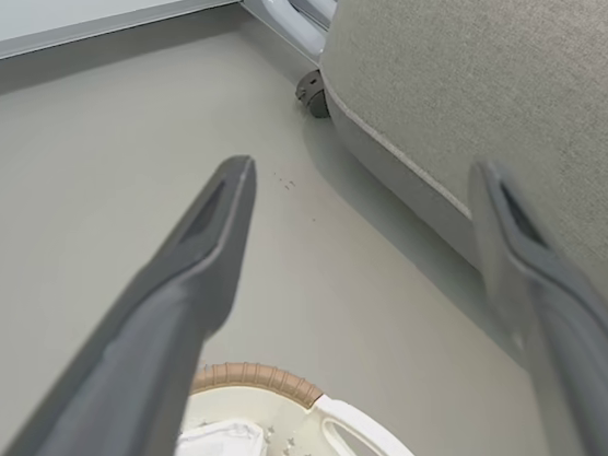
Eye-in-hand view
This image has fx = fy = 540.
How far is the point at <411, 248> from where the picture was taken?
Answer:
Approximately 566 mm.
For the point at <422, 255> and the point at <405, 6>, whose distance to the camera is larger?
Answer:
The point at <422, 255>.
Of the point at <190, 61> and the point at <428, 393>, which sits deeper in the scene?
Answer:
The point at <190, 61>.
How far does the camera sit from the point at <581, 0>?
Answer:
Approximately 321 mm.
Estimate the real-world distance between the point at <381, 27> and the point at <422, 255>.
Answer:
Approximately 245 mm.
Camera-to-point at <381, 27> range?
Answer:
Approximately 429 mm.
